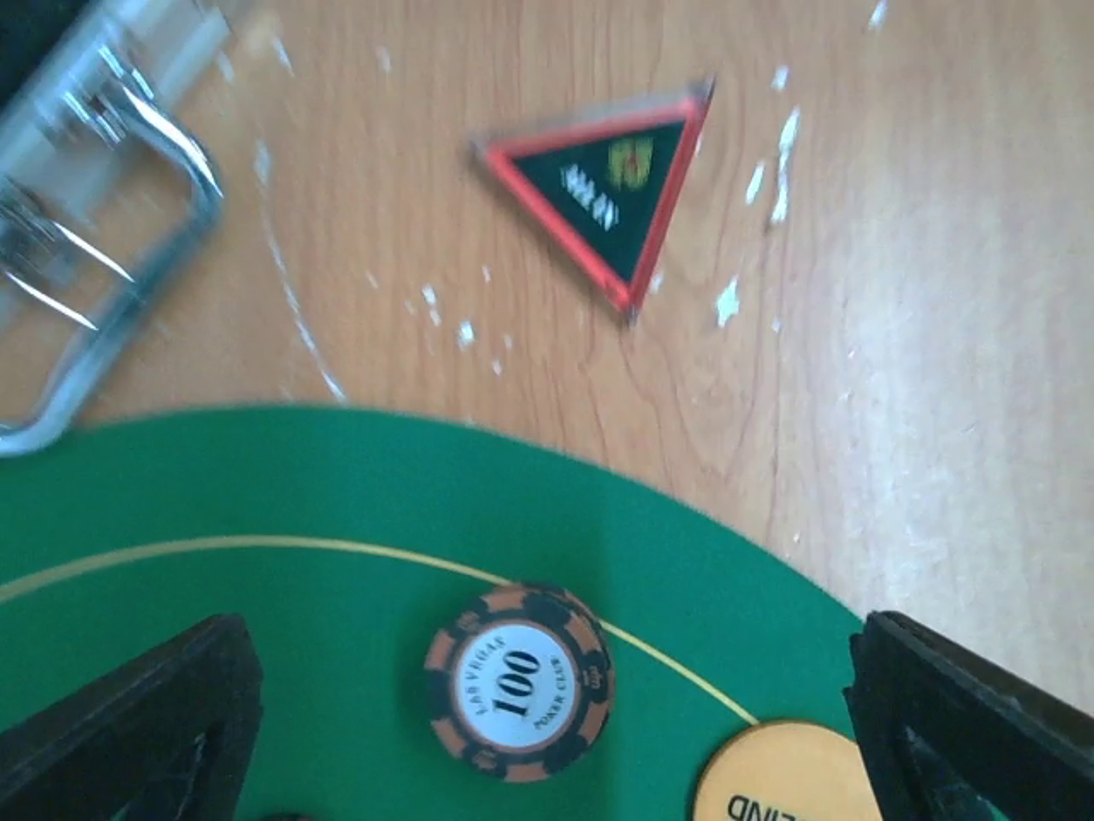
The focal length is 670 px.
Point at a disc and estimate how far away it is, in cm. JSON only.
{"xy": [522, 679], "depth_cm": 14.4}
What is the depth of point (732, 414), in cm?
17.6
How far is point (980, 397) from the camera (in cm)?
17.2
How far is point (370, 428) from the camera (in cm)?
18.2
